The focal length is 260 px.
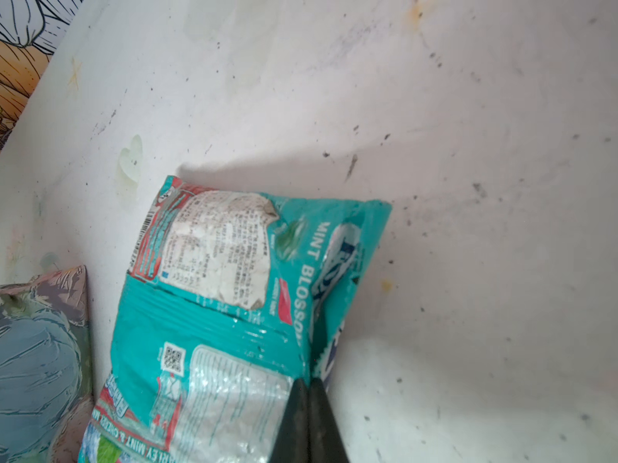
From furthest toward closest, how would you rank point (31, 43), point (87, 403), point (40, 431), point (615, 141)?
point (31, 43) > point (87, 403) > point (40, 431) > point (615, 141)

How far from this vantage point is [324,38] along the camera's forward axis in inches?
4.94

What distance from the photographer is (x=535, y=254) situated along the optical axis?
0.09m

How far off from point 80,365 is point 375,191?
10.51 inches

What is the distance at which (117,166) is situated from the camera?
0.21 m

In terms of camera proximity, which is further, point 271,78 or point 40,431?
point 40,431

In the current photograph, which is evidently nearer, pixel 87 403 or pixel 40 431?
pixel 40 431

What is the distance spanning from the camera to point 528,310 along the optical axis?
8.5 centimetres

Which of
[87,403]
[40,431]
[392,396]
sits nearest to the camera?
[392,396]

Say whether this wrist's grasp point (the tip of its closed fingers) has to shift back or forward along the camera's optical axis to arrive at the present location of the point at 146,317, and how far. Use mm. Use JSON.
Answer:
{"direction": "forward", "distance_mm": 24}

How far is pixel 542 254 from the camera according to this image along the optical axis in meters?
0.09

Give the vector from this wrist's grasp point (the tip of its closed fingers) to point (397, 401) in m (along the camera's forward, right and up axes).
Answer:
(0.010, 0.036, -0.010)

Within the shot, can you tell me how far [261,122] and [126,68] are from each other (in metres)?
0.16

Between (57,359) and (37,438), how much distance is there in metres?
0.05

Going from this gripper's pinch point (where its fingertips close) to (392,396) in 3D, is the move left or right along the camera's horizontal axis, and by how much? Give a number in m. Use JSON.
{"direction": "right", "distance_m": 0.034}

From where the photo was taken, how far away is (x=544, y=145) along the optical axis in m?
0.09

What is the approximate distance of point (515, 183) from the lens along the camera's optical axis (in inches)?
3.49

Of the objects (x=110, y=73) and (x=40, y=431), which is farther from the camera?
(x=110, y=73)

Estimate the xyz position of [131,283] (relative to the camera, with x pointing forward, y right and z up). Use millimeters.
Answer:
(127, -88, -24)

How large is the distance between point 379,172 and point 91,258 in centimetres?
26.5

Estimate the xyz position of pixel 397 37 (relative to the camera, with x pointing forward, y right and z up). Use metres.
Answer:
(0.109, 0.036, 0.074)

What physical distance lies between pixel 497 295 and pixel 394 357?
0.04 metres

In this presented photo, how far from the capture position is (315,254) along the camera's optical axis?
3.33 inches

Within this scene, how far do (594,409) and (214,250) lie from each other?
13.5 cm

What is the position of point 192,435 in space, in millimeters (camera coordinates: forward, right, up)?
(100, -46, -76)

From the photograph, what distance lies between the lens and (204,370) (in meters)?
0.10

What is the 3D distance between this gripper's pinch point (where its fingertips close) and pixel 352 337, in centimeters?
3.0
